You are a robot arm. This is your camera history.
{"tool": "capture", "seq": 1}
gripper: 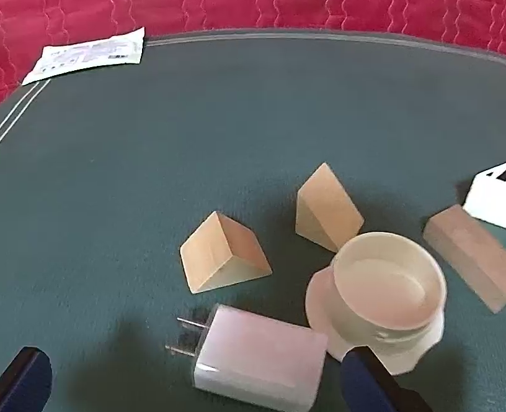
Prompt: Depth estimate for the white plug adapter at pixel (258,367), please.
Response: approximately 4.8 inches

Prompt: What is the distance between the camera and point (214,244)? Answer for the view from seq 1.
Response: approximately 6.8 inches

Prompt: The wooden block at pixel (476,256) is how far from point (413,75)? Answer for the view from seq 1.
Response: approximately 10.8 inches

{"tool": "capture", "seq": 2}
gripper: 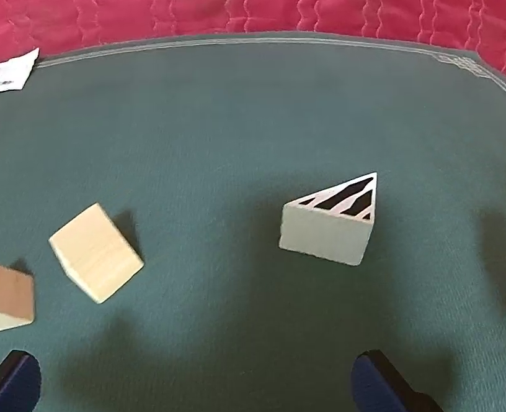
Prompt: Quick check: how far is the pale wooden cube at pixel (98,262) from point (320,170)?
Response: approximately 5.9 inches

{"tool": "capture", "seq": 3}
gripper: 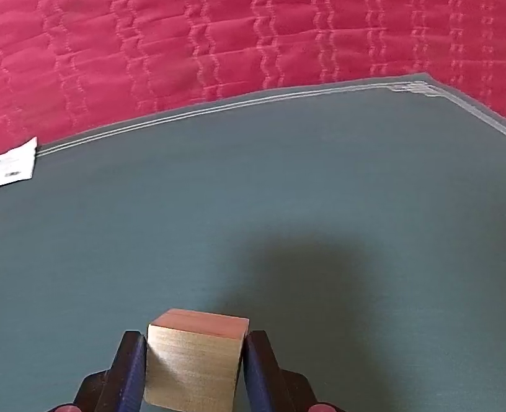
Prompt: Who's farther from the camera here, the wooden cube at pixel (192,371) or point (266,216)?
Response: point (266,216)

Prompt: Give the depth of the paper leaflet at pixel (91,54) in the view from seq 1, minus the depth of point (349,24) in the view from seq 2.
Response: -3.6 inches

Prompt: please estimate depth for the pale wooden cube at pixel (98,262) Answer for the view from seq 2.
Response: approximately 6.6 inches

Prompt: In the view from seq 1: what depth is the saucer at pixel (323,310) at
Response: approximately 6.2 inches

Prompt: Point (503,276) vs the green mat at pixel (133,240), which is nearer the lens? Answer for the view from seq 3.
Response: point (503,276)

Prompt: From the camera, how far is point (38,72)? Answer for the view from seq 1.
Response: approximately 15.7 inches

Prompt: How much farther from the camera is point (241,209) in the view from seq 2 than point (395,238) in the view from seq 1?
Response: 2.1 inches

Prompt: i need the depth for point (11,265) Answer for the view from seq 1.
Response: approximately 7.2 inches

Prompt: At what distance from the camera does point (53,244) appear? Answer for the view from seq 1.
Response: approximately 7.7 inches

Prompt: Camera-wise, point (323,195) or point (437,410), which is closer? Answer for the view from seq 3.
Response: point (437,410)

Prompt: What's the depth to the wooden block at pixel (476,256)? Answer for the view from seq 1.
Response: approximately 6.7 inches

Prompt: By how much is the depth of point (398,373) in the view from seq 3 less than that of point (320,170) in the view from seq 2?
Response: 2.6 inches

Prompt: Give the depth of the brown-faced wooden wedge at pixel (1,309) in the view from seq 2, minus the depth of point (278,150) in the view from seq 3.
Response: -10.0 inches

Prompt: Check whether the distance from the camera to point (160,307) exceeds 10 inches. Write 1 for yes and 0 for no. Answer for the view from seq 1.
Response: 0

